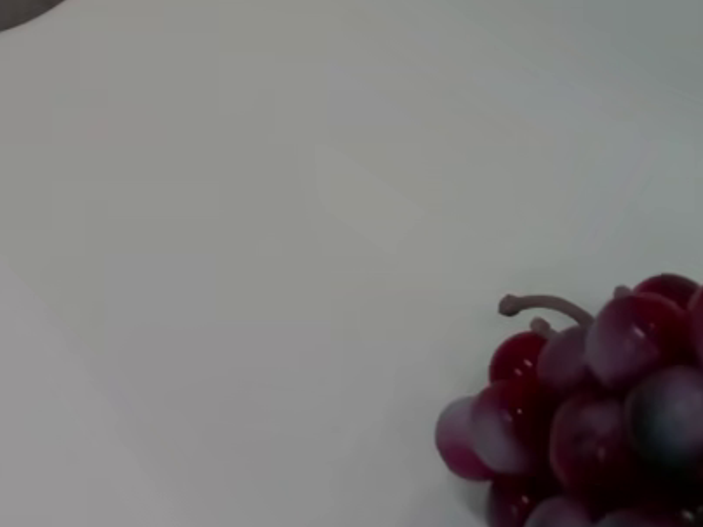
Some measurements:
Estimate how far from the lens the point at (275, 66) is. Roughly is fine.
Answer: Depth: 34cm.
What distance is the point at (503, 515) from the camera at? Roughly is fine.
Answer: I'd say 22cm.
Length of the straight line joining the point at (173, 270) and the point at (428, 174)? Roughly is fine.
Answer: 8cm
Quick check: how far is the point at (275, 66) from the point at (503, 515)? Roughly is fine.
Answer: Looks like 17cm.
